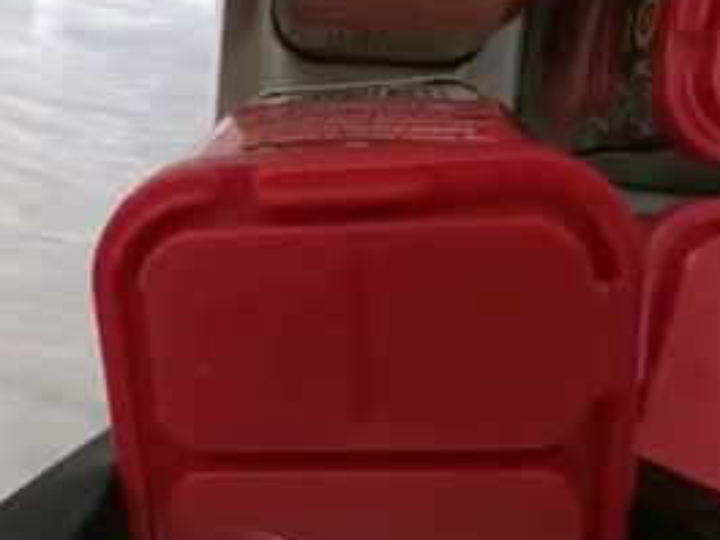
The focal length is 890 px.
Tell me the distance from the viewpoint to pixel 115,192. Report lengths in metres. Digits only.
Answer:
0.197
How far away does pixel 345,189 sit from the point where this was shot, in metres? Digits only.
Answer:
0.073
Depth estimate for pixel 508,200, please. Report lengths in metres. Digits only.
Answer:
0.075
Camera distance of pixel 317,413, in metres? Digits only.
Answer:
0.078
